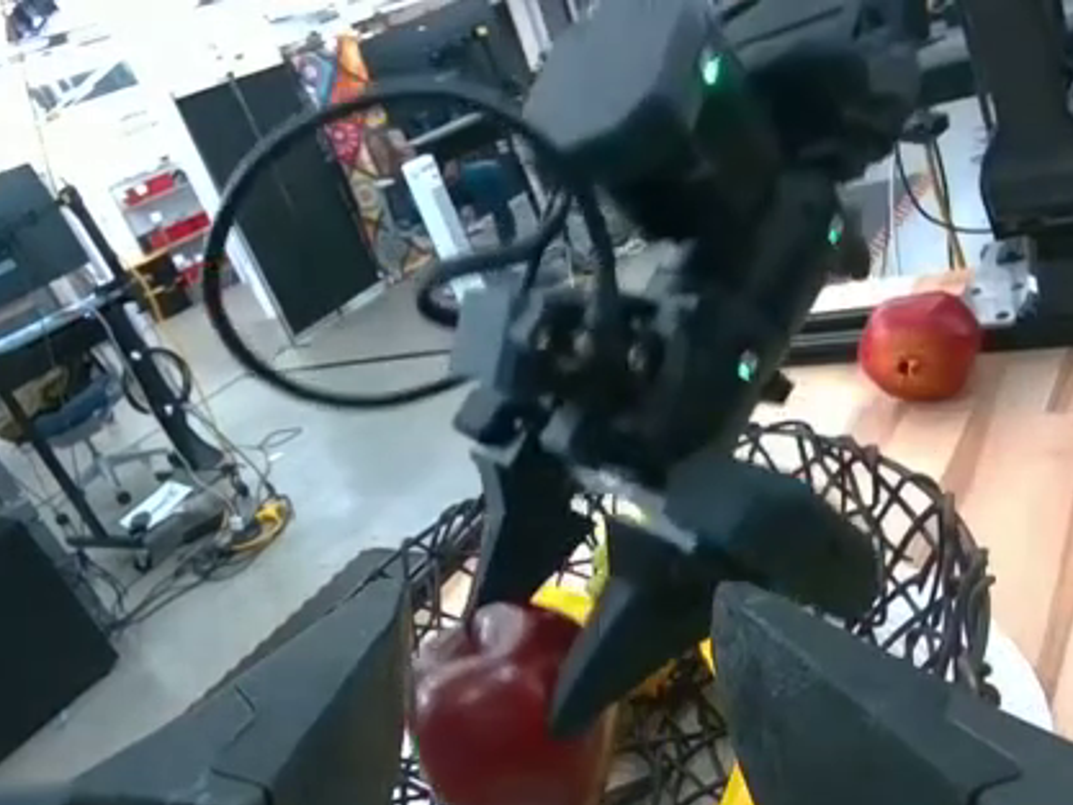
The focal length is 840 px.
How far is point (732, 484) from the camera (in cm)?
22.5
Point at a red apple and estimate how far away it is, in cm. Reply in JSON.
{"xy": [925, 335], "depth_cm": 57.3}
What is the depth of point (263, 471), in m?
3.75
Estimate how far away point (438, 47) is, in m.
3.96
